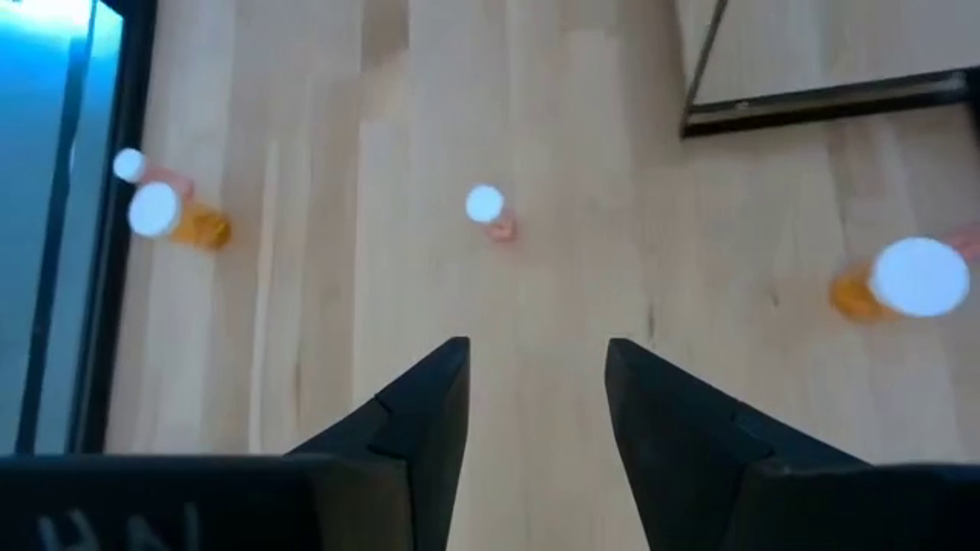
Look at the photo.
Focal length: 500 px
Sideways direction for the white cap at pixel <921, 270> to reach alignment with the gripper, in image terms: left.
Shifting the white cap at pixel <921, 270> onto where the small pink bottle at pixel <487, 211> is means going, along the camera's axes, 247 millimetres to the left, 41 millimetres up and 63 millimetres forward.
